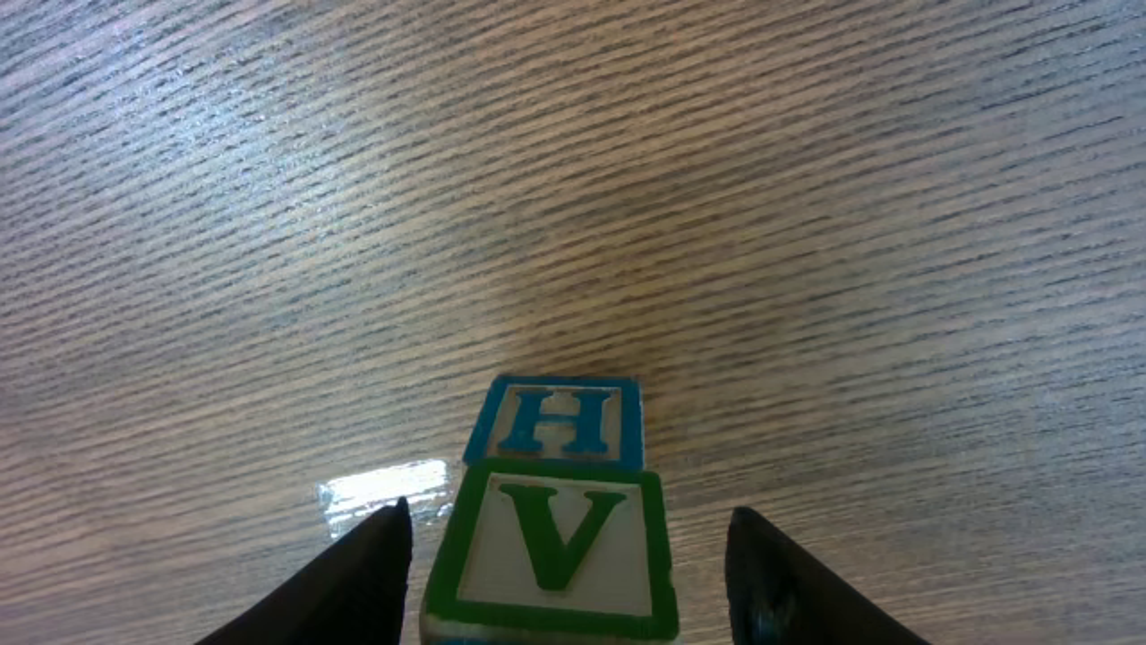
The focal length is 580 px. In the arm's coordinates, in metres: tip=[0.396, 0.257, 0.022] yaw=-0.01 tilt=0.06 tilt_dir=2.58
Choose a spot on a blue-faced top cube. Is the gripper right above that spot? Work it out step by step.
Blue-faced top cube: pixel (555, 418)
Where the gripper would land: (574, 425)
Offset right in the picture ≈ -0.003 m
Offset up in the picture ≈ 0.014 m
Picture right, in the arm's axes = (cos(yaw), sin(yaw)) = (cos(-0.01), sin(-0.01)) = (1.000, -0.010)
Picture up, in the arm's axes = (-sin(yaw), cos(yaw)) = (0.010, 1.000)
Move = offset right × picture right + offset up × picture up = -0.003 × (1.000, -0.010) + 0.014 × (0.010, 1.000) = (-0.003, 0.014) m
Goal = tip + move = (0.396, 0.257) + (-0.003, 0.014) = (0.393, 0.271) m
Length of the move = √((-0.003)² + 0.014²) = 0.014 m
Lined up (within 0.02 m)? 0.014 < 0.02, so yes
